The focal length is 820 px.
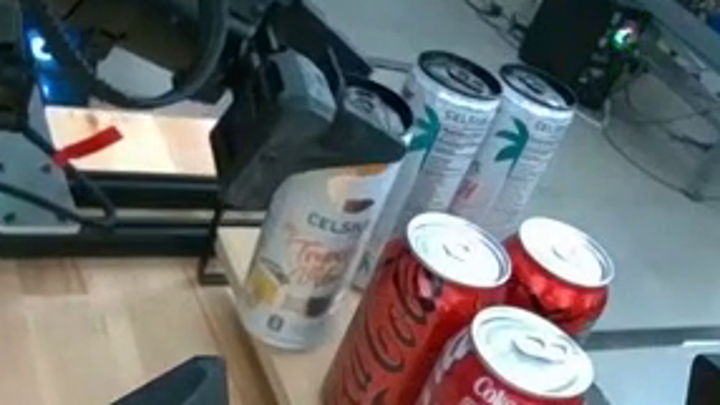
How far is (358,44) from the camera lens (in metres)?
3.237

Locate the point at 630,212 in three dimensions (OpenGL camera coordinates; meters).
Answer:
(0.968, -0.037, -2.881)

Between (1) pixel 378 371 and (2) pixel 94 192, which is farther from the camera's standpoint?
(2) pixel 94 192

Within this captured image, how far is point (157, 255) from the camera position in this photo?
574 millimetres

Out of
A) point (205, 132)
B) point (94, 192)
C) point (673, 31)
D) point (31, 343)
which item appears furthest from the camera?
point (673, 31)

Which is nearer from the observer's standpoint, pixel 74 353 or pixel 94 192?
pixel 74 353

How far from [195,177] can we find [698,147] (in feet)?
10.824

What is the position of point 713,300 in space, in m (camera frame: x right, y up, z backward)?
(1.134, -0.314, -2.550)

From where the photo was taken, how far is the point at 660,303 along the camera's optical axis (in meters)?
2.429

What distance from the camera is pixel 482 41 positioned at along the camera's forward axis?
373.8 centimetres

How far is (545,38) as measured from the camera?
11.826 ft

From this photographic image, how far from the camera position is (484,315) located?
1.165 feet

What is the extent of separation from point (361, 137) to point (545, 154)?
7.59 inches

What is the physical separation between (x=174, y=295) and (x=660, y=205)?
2.775 m

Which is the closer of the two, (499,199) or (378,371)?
(378,371)

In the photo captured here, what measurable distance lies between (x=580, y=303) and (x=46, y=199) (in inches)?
13.33

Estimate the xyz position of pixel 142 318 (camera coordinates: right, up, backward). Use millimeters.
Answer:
(-137, -74, -523)

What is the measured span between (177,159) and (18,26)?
0.238 metres

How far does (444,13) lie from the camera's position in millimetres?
3861

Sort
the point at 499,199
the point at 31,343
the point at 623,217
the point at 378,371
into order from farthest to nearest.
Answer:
1. the point at 623,217
2. the point at 499,199
3. the point at 31,343
4. the point at 378,371

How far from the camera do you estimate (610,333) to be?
221.0 centimetres

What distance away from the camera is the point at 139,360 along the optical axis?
493 mm

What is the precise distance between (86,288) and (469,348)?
0.949 feet
